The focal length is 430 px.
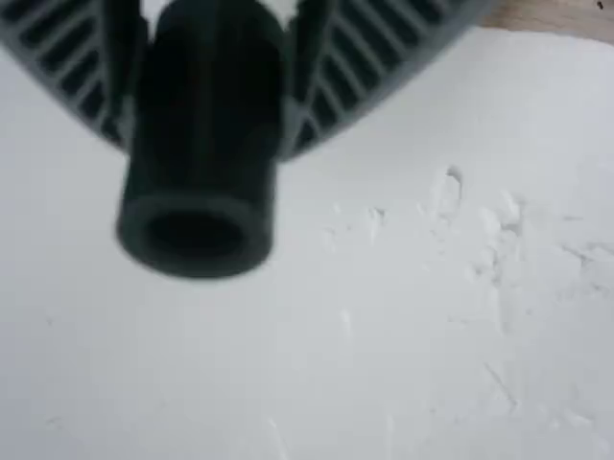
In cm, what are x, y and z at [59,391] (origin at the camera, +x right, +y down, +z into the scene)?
(-12.3, 8.6, 22.3)

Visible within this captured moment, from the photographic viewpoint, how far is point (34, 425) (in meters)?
0.22

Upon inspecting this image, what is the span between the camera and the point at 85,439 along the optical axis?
22.6 centimetres

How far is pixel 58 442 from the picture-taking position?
22.4 cm

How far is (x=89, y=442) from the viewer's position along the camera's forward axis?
22.7 centimetres

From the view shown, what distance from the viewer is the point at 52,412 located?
0.733 feet

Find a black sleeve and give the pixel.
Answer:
(197,187)

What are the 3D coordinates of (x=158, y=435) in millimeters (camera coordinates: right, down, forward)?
(-75, 112, 231)

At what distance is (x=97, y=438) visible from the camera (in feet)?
0.74

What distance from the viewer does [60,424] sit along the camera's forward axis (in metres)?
0.22

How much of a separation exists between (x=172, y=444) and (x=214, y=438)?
22mm

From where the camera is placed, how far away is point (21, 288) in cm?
21.9
